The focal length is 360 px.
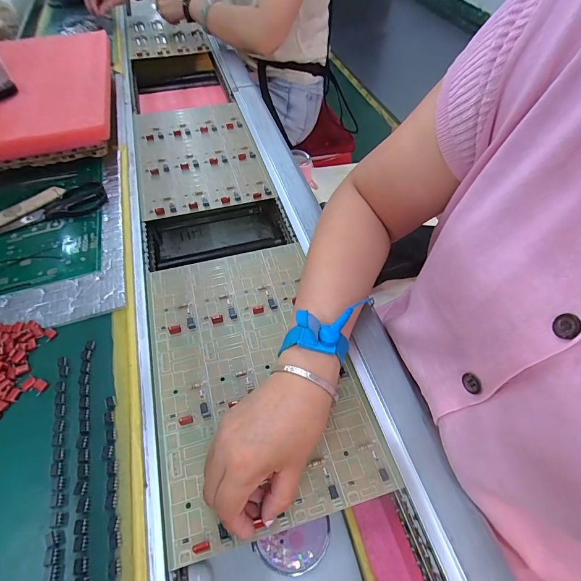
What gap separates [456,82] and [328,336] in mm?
206

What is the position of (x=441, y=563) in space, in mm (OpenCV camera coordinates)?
(110, 200, 261)

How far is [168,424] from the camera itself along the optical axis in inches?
12.43

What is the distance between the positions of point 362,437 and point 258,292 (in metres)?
0.187

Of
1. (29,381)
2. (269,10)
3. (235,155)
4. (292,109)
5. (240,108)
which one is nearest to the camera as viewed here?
(29,381)

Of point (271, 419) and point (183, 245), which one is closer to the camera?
point (271, 419)

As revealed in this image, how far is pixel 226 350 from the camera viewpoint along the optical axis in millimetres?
363

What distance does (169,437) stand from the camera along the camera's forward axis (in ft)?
1.018

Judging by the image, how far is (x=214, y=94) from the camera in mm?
838

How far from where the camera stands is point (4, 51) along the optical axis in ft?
1.948

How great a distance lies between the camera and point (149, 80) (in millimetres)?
870

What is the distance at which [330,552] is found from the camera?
0.330 meters

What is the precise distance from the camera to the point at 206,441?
12.16 inches

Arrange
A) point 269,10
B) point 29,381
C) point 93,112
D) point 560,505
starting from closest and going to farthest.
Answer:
point 560,505, point 29,381, point 93,112, point 269,10

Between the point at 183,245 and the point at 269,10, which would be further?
the point at 269,10

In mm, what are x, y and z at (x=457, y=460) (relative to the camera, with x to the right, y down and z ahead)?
(125, 127, 266)

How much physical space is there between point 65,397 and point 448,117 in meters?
0.388

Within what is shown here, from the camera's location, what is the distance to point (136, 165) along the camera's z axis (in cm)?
54.3

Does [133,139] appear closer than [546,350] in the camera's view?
No

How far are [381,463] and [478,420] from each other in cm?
9.6

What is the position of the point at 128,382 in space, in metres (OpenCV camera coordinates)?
(-0.148, 0.085, 0.325)

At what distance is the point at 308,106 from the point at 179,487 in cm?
100.0

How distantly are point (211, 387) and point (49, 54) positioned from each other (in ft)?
2.116
